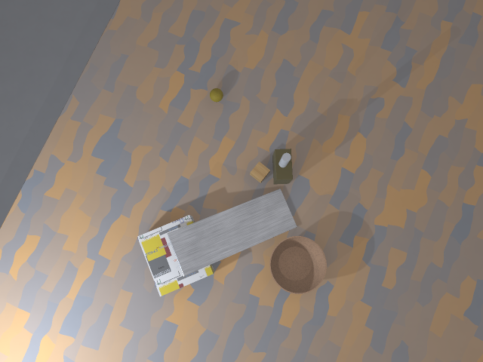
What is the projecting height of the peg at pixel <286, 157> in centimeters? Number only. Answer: 6.4
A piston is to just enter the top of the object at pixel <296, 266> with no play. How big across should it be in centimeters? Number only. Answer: 10.6
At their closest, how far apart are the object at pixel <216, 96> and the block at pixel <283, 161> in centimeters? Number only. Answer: 16.1
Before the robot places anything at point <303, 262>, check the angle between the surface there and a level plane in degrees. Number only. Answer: 0
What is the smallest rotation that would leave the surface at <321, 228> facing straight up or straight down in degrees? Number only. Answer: 0
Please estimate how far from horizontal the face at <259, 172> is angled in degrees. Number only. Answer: 0
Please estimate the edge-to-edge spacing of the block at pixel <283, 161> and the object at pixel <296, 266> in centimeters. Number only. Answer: 10.9
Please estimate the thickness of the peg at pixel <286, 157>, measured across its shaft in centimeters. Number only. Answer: 1.6
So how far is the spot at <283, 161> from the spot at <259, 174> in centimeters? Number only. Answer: 9.9
